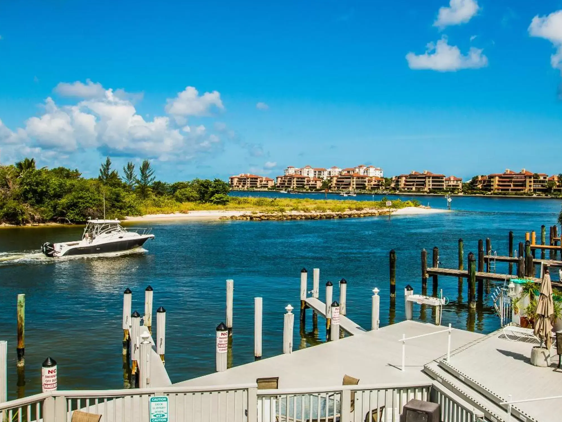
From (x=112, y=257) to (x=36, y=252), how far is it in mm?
7004

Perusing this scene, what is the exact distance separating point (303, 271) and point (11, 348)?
12027mm

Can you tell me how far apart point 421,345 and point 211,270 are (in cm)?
2595

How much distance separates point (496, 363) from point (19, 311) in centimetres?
1550

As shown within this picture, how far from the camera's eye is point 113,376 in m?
18.7

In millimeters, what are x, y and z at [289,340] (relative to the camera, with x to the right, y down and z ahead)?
(284, 4328, 18794)

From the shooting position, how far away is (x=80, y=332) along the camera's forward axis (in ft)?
79.0

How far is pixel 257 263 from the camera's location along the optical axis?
44.6 m

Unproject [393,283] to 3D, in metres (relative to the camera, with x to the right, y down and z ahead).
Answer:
(6.30, 4.05, 31.16)

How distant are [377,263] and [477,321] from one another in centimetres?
1696

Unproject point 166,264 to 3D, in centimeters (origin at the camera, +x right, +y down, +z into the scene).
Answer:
(-922, 425, 4512)

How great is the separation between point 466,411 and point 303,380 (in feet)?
17.9

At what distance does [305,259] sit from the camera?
46239 millimetres

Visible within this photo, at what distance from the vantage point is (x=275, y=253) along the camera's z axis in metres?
50.8

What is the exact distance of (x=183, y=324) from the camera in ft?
82.4

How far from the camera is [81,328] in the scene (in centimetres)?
2492

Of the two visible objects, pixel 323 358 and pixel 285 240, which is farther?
pixel 285 240

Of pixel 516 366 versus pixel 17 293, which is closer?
pixel 516 366

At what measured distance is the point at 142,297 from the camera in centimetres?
3207

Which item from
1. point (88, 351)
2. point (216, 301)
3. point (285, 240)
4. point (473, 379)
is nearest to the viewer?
point (473, 379)

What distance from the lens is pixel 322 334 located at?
24.6 metres

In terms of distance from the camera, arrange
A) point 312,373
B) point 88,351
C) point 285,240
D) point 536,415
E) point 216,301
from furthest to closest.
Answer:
point 285,240 → point 216,301 → point 88,351 → point 312,373 → point 536,415

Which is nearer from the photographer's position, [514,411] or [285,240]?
[514,411]
